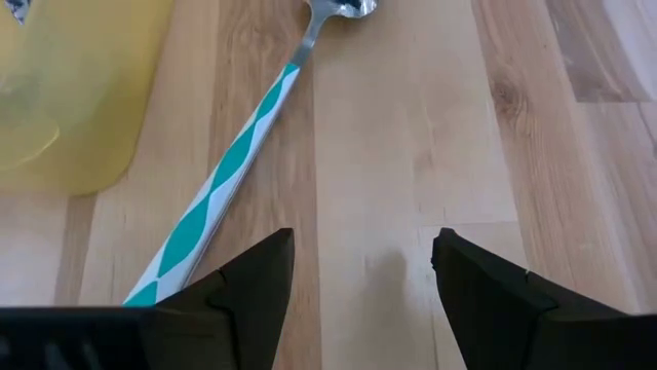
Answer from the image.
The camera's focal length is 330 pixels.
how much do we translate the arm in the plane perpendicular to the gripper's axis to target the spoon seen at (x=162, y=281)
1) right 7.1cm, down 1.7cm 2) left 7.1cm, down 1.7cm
2
